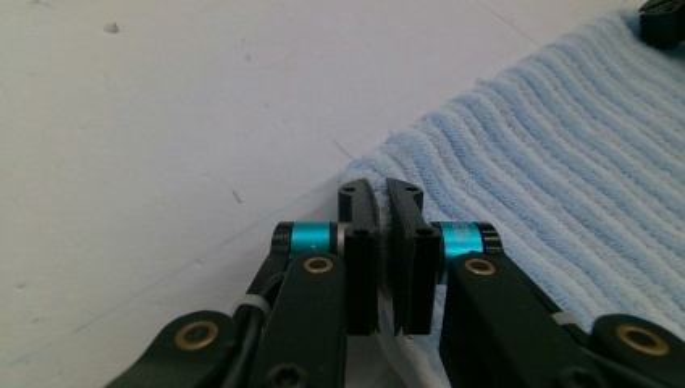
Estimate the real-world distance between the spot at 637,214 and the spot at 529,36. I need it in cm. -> 12.2
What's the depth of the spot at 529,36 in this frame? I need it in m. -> 0.202
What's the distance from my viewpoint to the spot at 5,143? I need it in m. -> 0.114
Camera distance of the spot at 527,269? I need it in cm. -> 10.0
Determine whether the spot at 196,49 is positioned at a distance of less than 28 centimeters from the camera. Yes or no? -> Yes.
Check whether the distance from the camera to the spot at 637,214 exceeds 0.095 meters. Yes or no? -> Yes.
